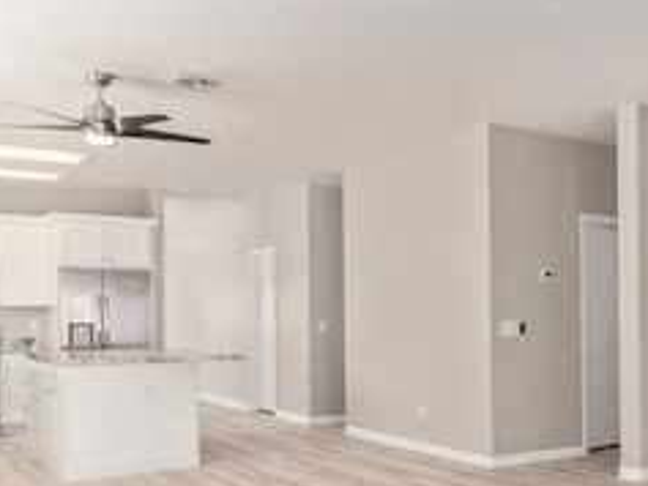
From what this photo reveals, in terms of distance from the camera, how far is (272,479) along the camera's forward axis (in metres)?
6.41

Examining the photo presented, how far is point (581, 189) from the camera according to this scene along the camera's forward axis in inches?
278

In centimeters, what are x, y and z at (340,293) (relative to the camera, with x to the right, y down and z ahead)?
(23, 58, 972)

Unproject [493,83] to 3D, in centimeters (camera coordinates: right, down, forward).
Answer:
(110, -102, 545)

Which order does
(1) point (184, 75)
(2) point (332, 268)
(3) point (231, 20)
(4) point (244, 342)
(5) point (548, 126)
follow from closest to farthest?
(3) point (231, 20) → (1) point (184, 75) → (5) point (548, 126) → (2) point (332, 268) → (4) point (244, 342)

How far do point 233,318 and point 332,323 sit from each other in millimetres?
2731

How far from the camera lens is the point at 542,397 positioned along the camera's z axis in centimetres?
668

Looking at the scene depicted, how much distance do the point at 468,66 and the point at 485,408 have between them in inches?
108

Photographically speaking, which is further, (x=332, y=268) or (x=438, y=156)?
(x=332, y=268)

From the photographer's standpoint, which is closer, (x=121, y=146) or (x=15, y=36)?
(x=15, y=36)

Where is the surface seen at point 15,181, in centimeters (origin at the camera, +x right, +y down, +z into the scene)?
(-320, -62, 1032)

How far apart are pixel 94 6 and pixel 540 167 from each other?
3698 mm

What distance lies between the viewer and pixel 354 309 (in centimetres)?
840

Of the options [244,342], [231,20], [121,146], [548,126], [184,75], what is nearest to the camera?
[231,20]

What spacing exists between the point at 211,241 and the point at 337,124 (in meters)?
6.21

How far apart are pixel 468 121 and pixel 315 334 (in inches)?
148

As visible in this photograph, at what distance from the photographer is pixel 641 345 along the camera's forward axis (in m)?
5.68

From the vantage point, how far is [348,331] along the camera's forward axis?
846cm

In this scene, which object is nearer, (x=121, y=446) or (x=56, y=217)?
(x=121, y=446)

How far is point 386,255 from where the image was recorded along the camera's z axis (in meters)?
7.90

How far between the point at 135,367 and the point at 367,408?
7.23 feet

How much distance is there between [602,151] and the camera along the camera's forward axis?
23.6ft

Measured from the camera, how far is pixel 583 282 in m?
6.96
